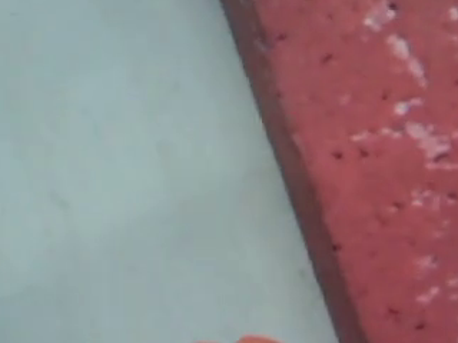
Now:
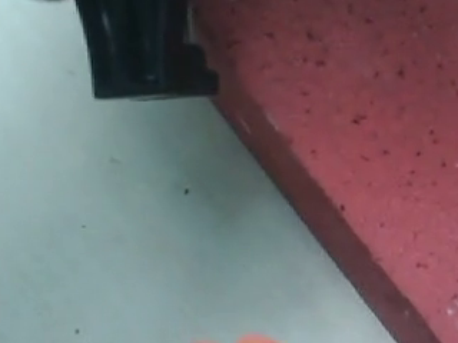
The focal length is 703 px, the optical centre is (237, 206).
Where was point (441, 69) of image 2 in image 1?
out of view
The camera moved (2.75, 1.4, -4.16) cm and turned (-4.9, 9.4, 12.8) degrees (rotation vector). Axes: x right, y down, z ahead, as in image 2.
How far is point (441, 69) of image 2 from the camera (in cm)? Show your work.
Same point in image 1: out of view, so can't triangulate
Depth by eye ~ 16.7 cm
